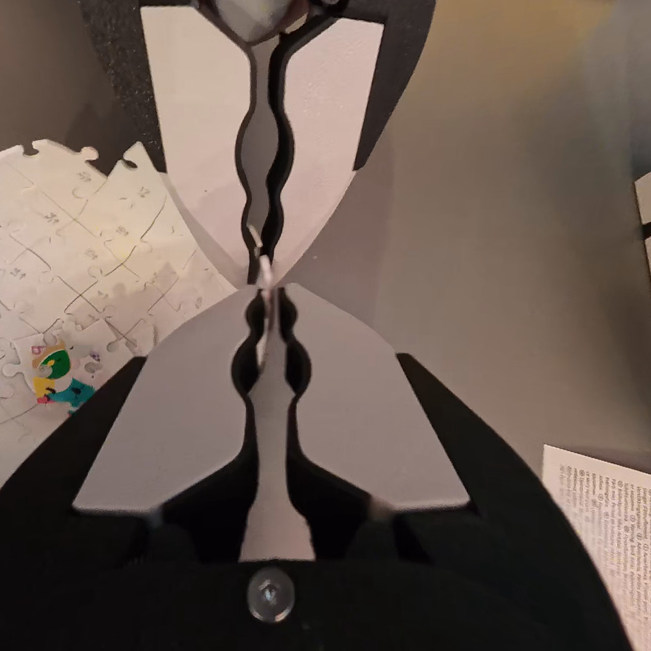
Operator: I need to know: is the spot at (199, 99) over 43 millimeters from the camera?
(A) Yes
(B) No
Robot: A
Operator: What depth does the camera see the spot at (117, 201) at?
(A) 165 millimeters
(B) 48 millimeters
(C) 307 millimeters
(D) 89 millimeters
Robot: A
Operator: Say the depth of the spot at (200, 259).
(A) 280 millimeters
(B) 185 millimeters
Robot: B
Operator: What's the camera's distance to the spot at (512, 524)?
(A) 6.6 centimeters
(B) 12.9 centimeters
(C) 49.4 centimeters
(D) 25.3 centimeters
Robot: A
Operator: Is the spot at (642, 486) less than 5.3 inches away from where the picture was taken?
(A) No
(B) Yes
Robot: A
